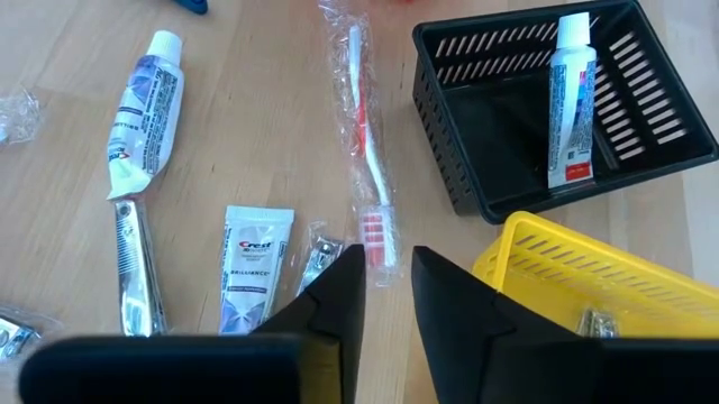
- After giving the photo a quarter turn to the left, is the gripper below or above the Crest tube?
- Above
- If the Crest tube slid straight toward the gripper, which way would it move across this image, right or left?
- Right
